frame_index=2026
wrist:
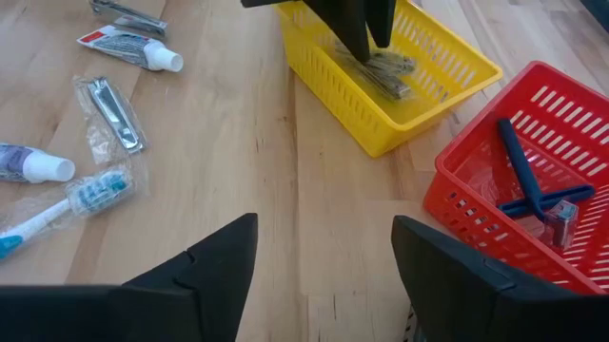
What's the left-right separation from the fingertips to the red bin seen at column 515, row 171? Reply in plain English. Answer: My estimate is 152 millimetres right.
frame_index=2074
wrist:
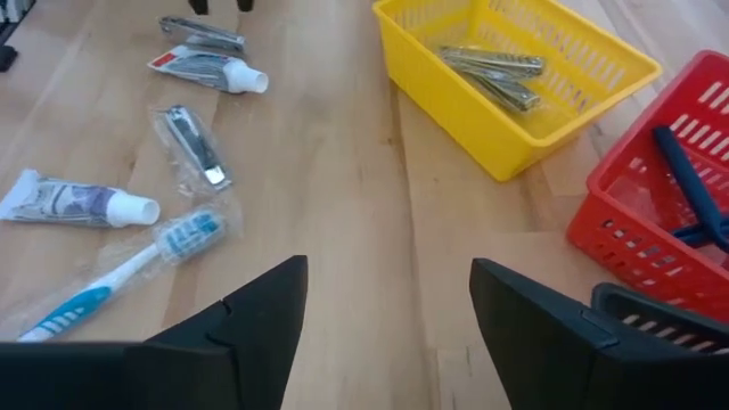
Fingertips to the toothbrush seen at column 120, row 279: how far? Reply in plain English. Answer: approx 170 millimetres
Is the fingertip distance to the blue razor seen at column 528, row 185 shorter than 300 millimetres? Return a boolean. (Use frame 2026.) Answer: true
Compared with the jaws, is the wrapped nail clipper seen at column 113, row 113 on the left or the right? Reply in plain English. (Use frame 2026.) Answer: My answer: left.
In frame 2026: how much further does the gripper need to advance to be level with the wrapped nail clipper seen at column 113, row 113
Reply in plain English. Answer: 140 millimetres more.
